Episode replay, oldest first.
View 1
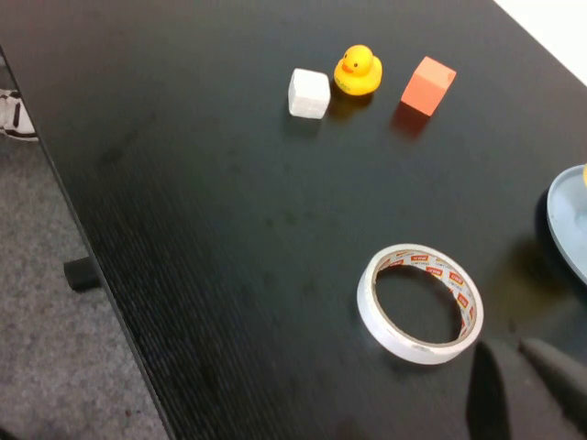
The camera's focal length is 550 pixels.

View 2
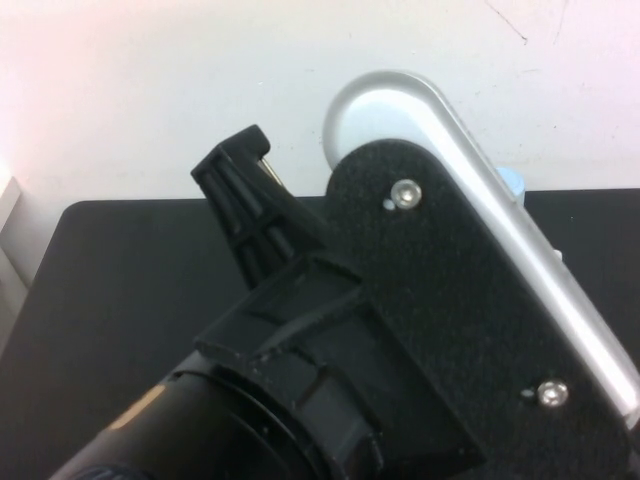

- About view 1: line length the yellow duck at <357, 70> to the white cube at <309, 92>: 6 cm.
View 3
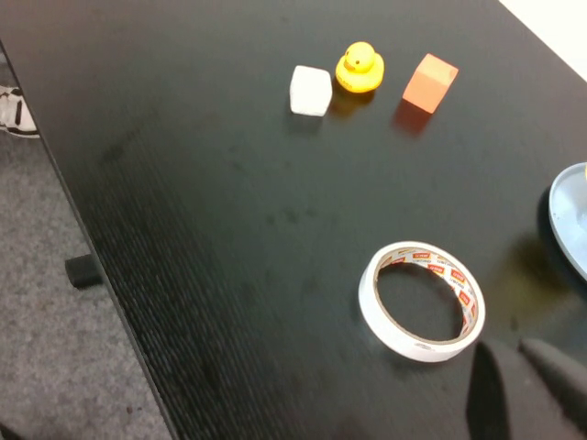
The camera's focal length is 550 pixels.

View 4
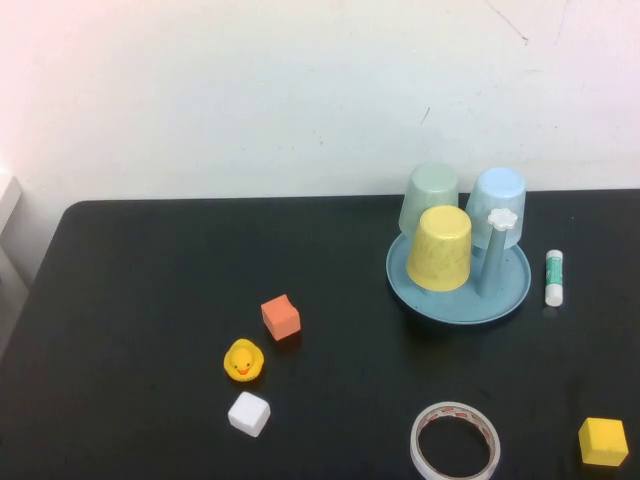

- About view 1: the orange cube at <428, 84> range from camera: 51 cm.
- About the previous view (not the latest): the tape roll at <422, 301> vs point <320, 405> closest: Point <320, 405>.
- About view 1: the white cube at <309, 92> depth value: 47 cm.
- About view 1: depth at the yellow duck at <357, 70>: 50 cm.
